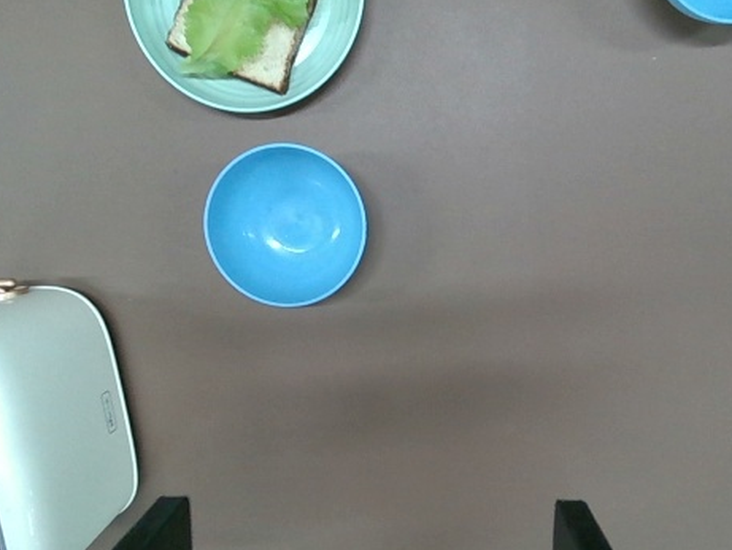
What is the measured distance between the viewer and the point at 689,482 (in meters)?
0.574

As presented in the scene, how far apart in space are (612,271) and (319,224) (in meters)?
0.269

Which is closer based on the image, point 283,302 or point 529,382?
point 283,302

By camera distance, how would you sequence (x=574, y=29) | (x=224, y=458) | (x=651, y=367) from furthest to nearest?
(x=224, y=458)
(x=651, y=367)
(x=574, y=29)

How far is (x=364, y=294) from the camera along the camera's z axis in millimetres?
574

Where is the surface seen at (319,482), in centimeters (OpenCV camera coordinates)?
(-4.4, 20.4, 60.9)

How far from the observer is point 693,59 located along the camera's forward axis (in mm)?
512

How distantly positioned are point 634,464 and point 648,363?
4.07 inches

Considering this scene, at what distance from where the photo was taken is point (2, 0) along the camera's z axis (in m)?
0.562

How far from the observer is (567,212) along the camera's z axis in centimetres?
54.4

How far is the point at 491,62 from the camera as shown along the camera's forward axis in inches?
20.87

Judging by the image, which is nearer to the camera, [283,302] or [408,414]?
[283,302]

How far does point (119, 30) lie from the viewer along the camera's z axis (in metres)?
0.556

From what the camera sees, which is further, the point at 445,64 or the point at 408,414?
the point at 408,414

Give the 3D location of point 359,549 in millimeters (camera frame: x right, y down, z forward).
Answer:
(-5, 276, 617)

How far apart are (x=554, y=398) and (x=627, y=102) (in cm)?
27.8

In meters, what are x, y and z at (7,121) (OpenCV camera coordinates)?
(-0.322, -0.138, 0.579)

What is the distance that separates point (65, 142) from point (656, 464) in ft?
2.070

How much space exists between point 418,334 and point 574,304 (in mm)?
147

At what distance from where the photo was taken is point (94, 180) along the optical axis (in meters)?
0.581

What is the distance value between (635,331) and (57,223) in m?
0.546

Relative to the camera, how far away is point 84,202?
0.585 meters

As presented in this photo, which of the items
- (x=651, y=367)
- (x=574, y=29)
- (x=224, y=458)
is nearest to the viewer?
(x=574, y=29)
